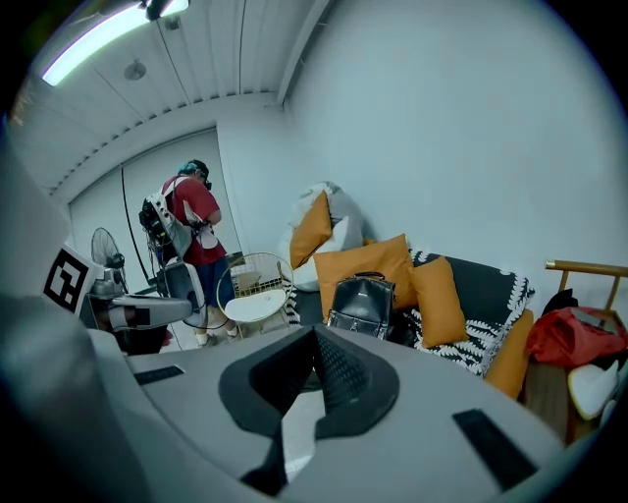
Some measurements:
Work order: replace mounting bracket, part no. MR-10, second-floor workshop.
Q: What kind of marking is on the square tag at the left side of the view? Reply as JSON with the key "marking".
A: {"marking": "black-and-white blocky fiducial code"}
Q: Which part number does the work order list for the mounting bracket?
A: The work order lists part number MR-10.
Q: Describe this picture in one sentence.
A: A wide-angle view past a gripper shows a white-walled room with a cushioned sofa, a round-backed chair and a person in a red top standing near a fan.
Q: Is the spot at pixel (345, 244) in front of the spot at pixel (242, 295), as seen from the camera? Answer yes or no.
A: Yes.
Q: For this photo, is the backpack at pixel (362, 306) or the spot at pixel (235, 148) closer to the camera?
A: The backpack at pixel (362, 306).
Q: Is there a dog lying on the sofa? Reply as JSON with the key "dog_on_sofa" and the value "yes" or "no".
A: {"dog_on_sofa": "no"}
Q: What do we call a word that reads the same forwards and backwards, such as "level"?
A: It is called a palindrome.
